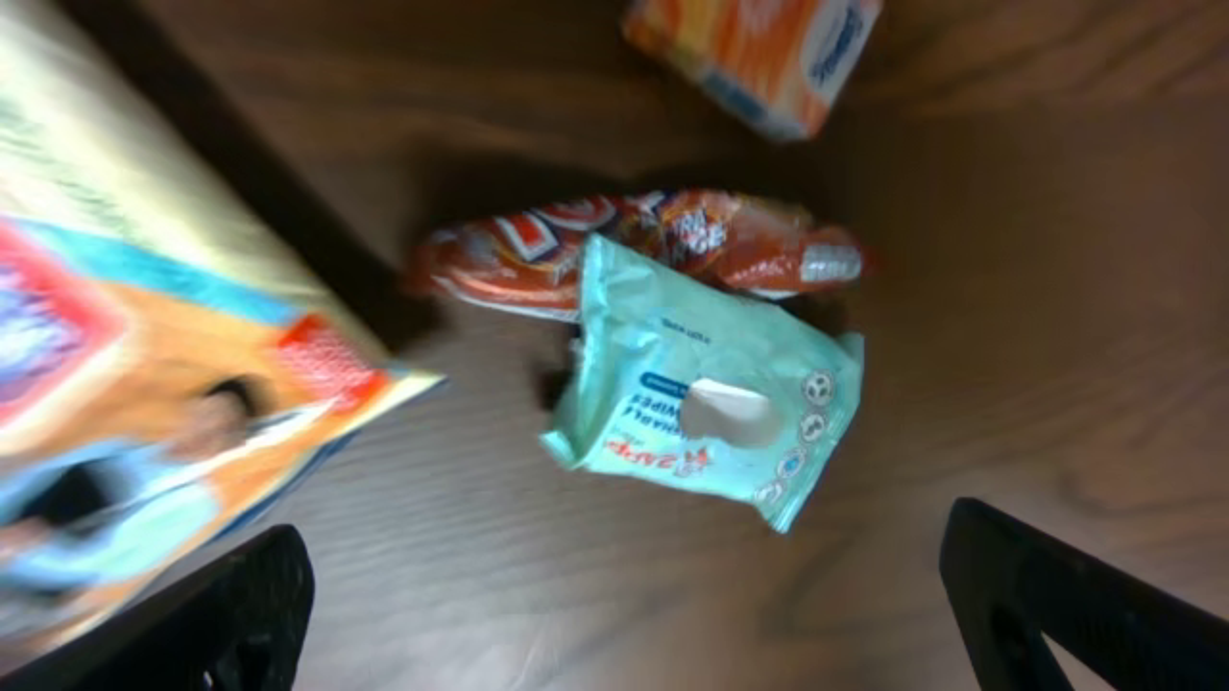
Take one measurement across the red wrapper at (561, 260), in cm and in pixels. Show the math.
Actual size: about 14.7 cm
Endpoints: (404, 278), (841, 230)
Size in pixels = sqrt((841 - 404)^2 + (278 - 230)^2) = 440 px
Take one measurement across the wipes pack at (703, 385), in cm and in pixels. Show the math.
Actual size: about 7.1 cm
Endpoints: (674, 487), (730, 295)
Size in pixels = sqrt((730 - 674)^2 + (487 - 295)^2) = 200 px
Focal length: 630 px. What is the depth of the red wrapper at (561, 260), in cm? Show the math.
Distance from the camera = focal length * actual size / size in pixels = 630 * 14.7 / 440 = 21.0 cm
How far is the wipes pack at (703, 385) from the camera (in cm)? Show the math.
Distance from the camera = focal length * actual size / size in pixels = 630 * 7.1 / 200 = 22.4 cm
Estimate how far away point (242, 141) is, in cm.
19.1
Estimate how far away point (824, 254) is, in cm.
21.3
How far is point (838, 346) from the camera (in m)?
0.241
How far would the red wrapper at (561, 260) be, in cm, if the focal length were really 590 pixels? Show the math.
Distance from the camera = focal length * actual size / size in pixels = 590 * 14.7 / 440 = 19.7 cm
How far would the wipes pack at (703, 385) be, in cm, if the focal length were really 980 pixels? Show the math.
Distance from the camera = focal length * actual size / size in pixels = 980 * 7.1 / 200 = 34.8 cm
